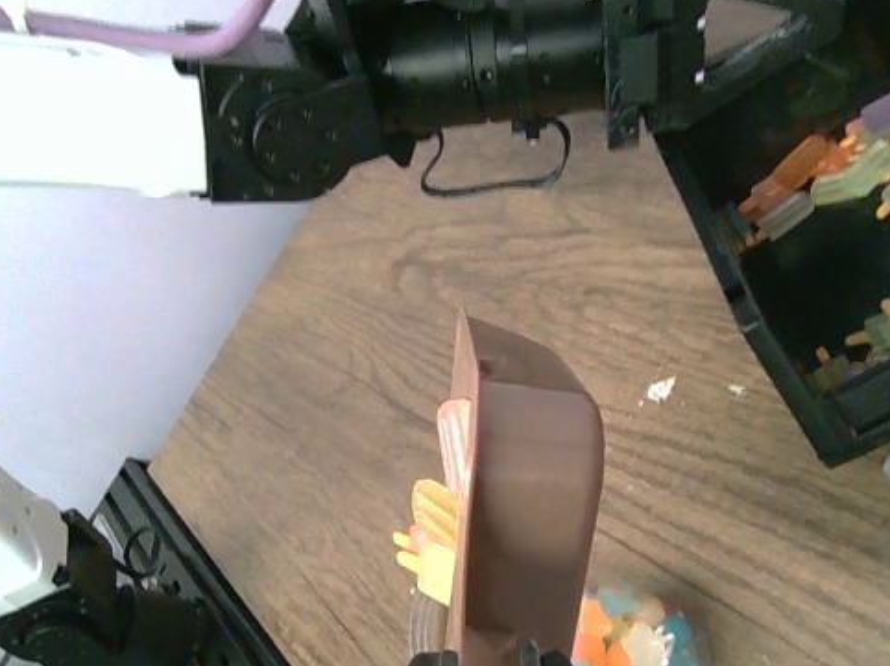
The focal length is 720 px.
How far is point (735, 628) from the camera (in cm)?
30.2
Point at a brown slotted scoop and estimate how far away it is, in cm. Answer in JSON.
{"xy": [536, 443], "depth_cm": 11.3}
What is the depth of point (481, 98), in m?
0.320
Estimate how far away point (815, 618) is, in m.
0.284
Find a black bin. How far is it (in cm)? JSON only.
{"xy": [802, 290], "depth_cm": 34.4}
